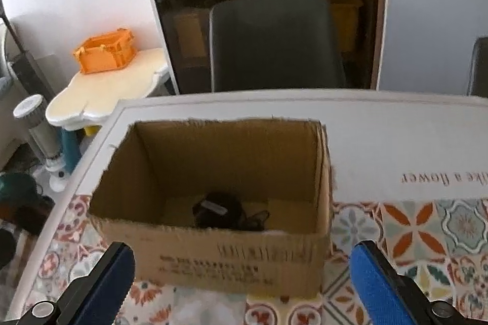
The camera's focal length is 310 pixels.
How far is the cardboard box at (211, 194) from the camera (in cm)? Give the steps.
Actual span ≈ 19.8 cm
Endpoints: (206, 289), (215, 121)
Apparent span = sqrt((215 - 206)^2 + (289 - 121)^2) = 168 px
Depth = focal length * actual span / apparent span = 310 * 19.8 / 168 = 36.5 cm
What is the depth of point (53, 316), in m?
0.07
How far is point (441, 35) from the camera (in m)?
0.88
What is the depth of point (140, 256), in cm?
31.8
